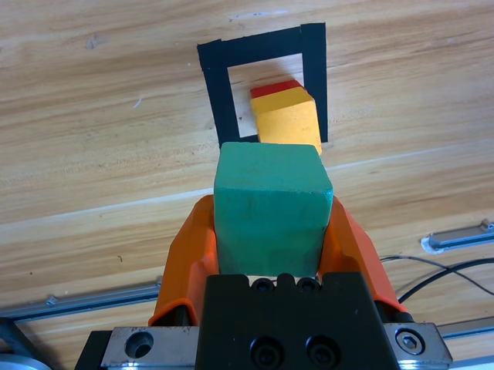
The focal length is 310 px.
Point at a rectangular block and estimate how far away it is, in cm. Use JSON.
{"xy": [273, 188], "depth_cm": 10.6}
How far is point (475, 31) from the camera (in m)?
0.25
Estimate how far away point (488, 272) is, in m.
0.40
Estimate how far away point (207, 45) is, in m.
0.24
